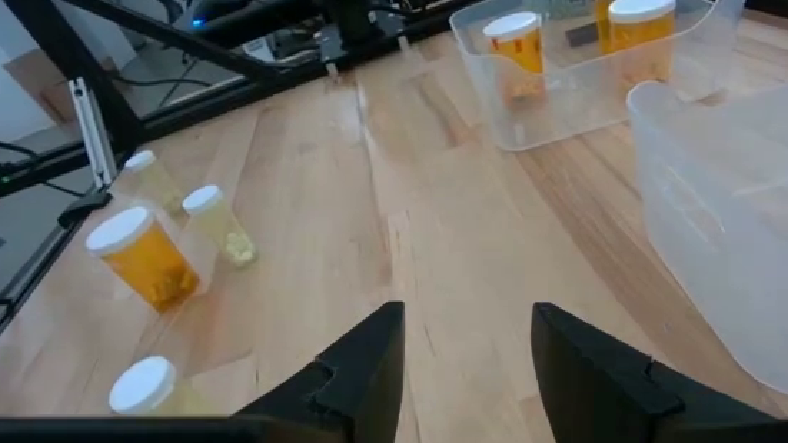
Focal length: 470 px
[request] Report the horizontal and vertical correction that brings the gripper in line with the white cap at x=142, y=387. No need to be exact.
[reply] 13 centimetres left; 7 centimetres down
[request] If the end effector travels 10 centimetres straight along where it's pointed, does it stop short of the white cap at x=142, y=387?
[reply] nope
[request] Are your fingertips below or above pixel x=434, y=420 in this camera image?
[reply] above
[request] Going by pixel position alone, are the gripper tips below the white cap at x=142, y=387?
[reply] nope
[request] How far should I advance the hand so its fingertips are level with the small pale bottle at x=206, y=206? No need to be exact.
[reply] approximately 21 centimetres
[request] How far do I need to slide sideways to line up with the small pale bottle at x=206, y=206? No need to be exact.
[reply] 17 centimetres left
